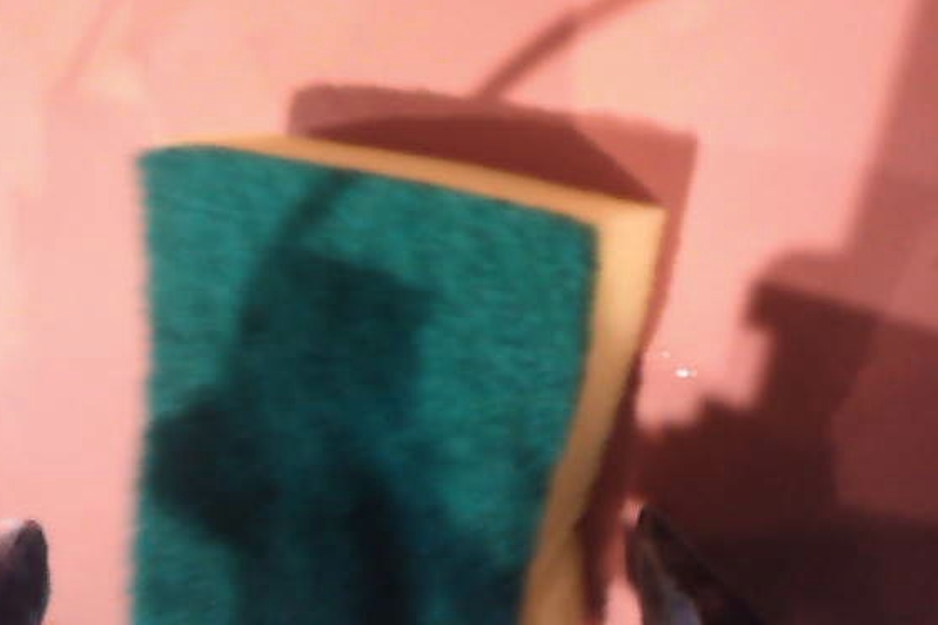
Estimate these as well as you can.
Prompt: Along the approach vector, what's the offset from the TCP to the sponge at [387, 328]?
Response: 1.4 centimetres

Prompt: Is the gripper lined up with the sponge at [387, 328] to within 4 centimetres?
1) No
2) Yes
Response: 2

